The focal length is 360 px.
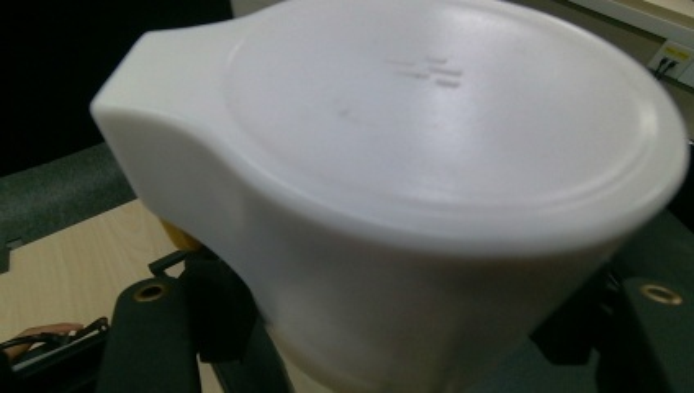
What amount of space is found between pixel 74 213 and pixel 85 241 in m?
1.092

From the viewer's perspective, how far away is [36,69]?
1.098m

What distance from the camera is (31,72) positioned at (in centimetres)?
109.5

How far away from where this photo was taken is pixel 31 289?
460 mm

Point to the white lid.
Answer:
(426, 156)

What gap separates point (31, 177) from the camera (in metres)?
1.457

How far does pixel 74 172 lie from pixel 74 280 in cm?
131.3

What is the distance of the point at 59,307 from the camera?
1.475 feet

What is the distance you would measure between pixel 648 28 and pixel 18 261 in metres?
2.138

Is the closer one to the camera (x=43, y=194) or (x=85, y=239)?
(x=85, y=239)

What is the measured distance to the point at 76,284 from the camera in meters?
0.473

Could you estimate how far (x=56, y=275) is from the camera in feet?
1.560

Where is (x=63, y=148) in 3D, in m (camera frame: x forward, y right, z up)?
(1.310, -1.052, 0.178)

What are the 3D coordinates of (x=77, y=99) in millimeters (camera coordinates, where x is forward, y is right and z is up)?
(1234, -940, 339)

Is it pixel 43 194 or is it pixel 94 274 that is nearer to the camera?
pixel 94 274

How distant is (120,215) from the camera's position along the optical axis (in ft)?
1.821

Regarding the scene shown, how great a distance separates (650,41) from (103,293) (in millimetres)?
2081
